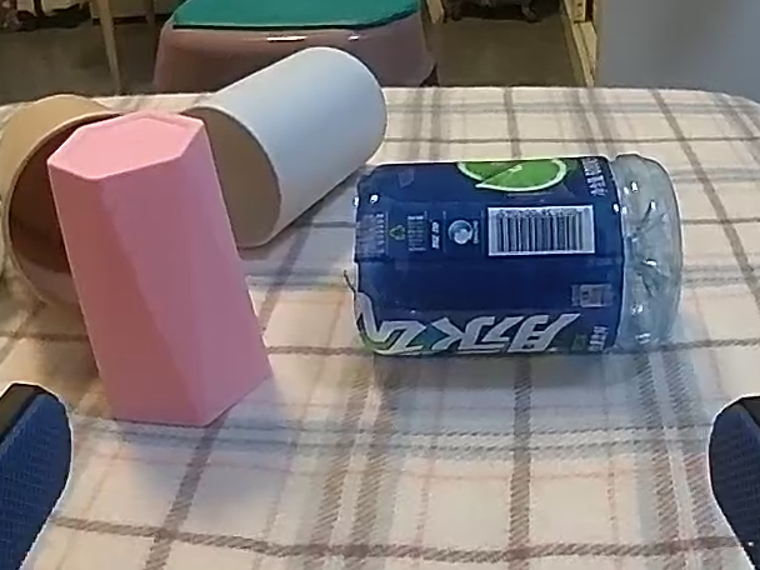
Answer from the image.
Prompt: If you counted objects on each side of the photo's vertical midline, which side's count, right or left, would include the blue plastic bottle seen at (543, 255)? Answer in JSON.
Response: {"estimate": "right"}

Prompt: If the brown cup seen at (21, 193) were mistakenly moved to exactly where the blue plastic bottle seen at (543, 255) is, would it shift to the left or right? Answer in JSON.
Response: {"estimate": "right"}

